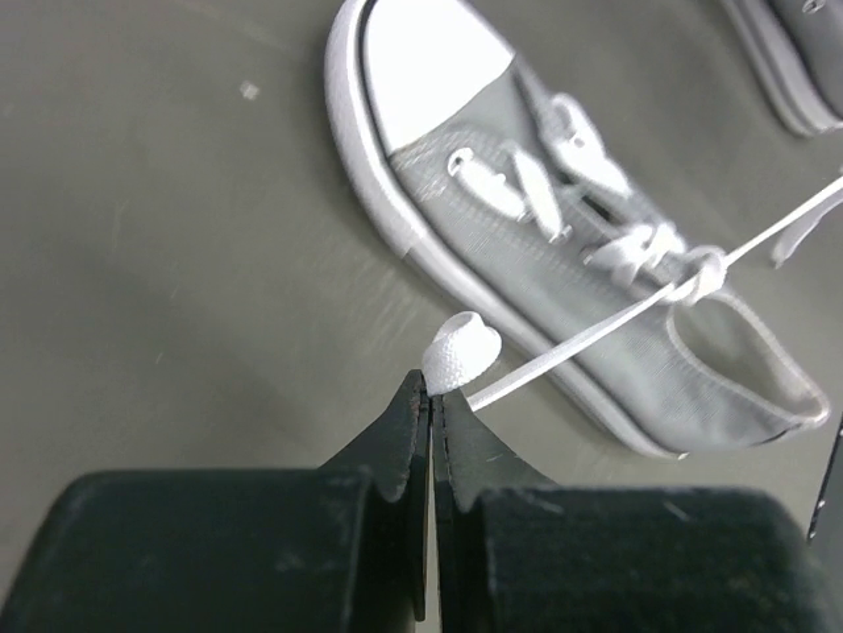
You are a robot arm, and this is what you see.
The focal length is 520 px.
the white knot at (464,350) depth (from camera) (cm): 11.7
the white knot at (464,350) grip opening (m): 0.013
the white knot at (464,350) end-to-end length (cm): 1.9
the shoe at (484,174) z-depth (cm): 19.1
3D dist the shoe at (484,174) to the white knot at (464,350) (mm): 96
